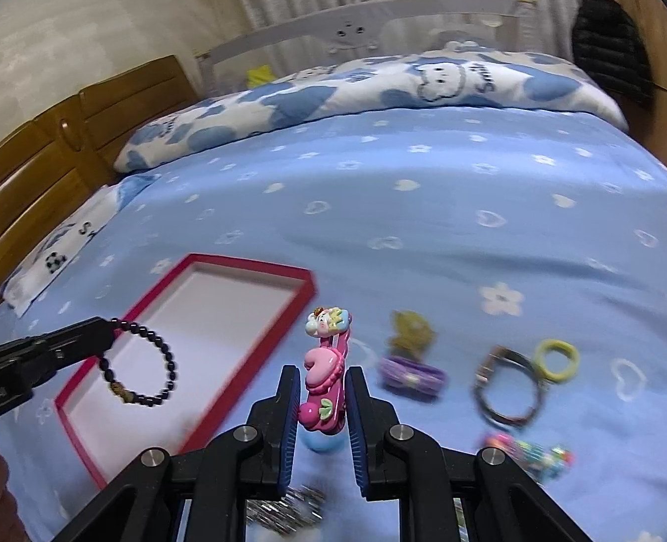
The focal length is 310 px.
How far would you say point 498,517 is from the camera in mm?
40

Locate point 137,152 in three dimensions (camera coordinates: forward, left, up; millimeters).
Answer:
(1098, 864, 555)

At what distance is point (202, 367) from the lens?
0.271m

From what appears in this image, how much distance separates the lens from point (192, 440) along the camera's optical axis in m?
0.184

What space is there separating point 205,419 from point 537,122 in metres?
0.924

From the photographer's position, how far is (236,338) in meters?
0.292

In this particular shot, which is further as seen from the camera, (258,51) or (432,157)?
(258,51)

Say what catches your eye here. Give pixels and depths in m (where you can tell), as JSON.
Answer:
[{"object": "purple bow", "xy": [410, 378], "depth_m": 0.200}, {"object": "pink cartoon hair clip", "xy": [325, 373], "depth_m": 0.116}, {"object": "tray", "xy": [258, 273], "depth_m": 0.351}, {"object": "yellow hair tie", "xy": [559, 360]}, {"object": "watch", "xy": [507, 393], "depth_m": 0.186}, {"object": "bracelet", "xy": [139, 368]}]

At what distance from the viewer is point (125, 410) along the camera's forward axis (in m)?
0.239

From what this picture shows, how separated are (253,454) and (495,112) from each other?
94.0cm

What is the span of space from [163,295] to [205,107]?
3.701 feet

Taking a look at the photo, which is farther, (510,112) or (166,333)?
(510,112)

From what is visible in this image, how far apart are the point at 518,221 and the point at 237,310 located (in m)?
0.357

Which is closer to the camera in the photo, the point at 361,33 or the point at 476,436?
the point at 476,436

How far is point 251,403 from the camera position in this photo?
0.229 metres

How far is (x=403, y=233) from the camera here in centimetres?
36.0

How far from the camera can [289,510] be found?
15.2 centimetres

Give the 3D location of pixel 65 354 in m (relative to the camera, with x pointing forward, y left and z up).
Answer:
(0.113, 0.144, -0.041)
